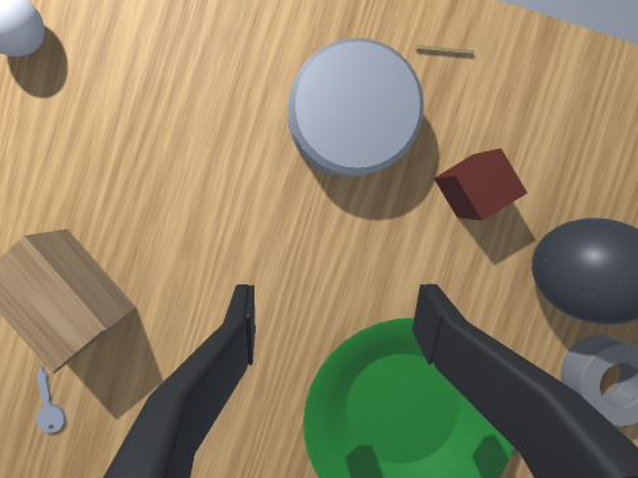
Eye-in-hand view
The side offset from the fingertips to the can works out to 24 mm right.
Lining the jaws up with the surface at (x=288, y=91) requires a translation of 17 mm left and 73 mm up.
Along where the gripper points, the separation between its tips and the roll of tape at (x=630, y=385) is 64 mm.
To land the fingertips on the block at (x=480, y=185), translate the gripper 103 mm right, 22 mm up and 92 mm forward.
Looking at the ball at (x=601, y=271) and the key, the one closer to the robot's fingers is the ball.
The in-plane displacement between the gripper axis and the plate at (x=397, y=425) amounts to 62 mm right and 151 mm down.
